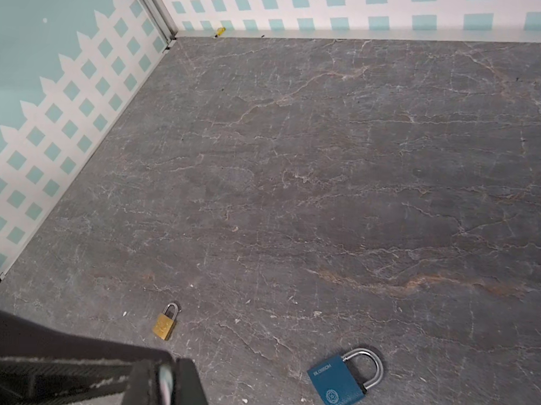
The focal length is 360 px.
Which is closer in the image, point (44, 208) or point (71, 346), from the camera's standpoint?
point (71, 346)

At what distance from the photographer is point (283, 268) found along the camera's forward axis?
45.1 cm

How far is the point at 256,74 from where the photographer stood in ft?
2.085

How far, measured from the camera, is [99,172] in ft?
2.132

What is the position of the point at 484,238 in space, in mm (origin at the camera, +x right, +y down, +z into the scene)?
(189, 29, 414)

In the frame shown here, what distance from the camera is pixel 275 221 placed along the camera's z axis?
485 millimetres

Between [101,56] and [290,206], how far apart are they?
545mm

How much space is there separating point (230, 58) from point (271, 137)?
221mm

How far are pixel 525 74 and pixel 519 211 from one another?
0.534ft

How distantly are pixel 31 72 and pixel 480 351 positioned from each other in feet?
2.472

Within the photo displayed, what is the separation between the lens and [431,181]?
45.5 cm

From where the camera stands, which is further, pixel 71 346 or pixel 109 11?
pixel 109 11

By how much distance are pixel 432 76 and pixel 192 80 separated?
1.279ft

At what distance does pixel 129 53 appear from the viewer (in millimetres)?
778

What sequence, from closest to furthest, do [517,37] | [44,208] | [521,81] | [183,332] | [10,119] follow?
[183,332] → [521,81] → [517,37] → [10,119] → [44,208]

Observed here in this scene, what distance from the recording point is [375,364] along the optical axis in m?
0.376

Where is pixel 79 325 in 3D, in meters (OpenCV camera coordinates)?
(-0.280, 0.172, 0.492)

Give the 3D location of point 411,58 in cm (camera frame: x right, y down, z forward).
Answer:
(17.7, -18.2, 54.6)

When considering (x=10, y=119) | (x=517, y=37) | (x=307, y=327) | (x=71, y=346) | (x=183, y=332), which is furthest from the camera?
(x=10, y=119)

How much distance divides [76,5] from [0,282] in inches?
21.34

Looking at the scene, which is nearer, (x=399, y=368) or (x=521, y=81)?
(x=399, y=368)

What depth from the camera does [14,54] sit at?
22.36 inches

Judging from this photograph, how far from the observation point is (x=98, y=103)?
0.745m
